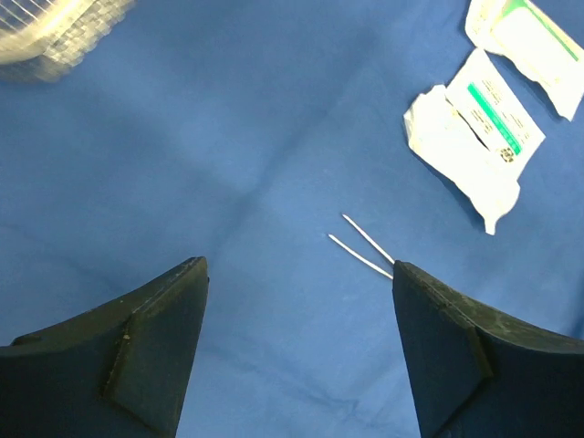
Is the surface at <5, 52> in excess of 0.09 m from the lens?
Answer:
yes
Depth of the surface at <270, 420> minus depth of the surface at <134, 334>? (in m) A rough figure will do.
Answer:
approx. 0.15 m
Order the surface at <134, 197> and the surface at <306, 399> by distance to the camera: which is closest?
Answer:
the surface at <134, 197>
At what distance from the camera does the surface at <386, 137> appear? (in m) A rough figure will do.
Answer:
approx. 0.25 m
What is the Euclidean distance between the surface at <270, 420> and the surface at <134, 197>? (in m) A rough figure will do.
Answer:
approx. 0.15 m
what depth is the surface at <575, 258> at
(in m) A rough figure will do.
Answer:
approx. 0.33 m
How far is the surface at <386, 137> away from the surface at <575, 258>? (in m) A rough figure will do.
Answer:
approx. 0.21 m
